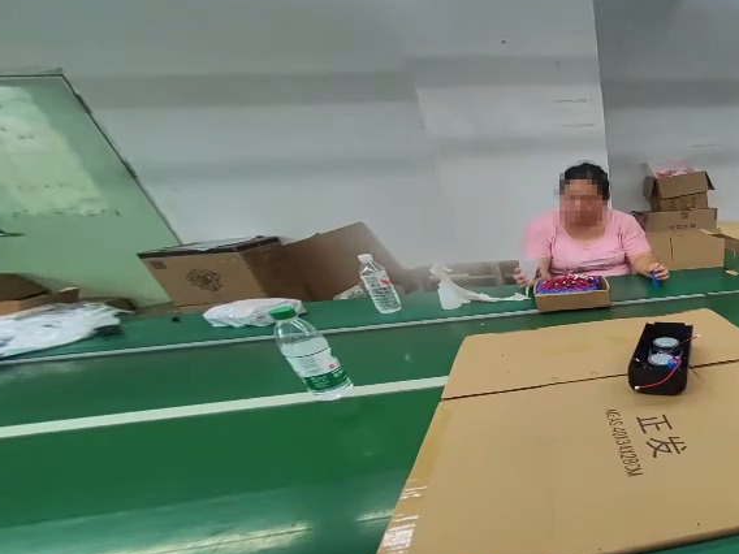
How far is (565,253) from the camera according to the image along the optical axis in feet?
4.776

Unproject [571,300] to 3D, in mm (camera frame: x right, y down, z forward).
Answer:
(457, 59, 1015)

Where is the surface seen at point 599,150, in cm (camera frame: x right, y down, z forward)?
(116.5, -102.3, 226.7)

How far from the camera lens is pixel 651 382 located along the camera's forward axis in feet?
1.661

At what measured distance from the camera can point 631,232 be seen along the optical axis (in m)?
1.394

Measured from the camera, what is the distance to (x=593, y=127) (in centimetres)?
224.2

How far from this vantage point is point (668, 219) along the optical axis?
2.384 meters

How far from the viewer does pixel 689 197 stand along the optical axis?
2.468 meters

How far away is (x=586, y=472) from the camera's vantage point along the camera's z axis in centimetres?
42.0

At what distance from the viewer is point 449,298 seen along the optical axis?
52.05 inches

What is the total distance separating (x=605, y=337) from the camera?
30.48 inches
